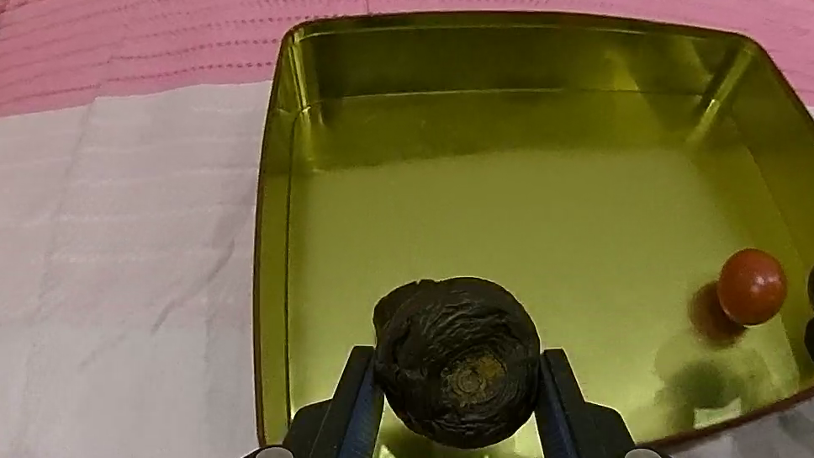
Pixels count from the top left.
If the arm picks up the dark wrinkled fruit at pixel (455, 361) and sets it down on the red tomato at pixel (749, 289), is its sideways motion in the image rightward?
Yes.
Suppose an object were set at the exact midpoint of the dark wrinkled fruit at pixel (455, 361) and the red tomato at pixel (749, 289). Would it show up left of the dark wrinkled fruit at pixel (455, 361) in the image?
No.
